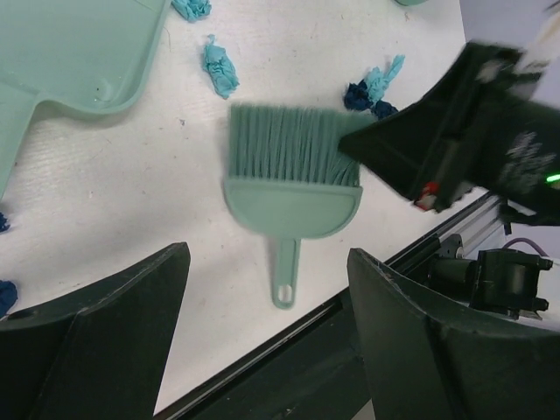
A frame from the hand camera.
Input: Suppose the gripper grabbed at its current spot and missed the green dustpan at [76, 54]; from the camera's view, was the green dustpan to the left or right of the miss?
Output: Left
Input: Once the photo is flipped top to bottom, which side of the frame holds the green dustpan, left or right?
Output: Left
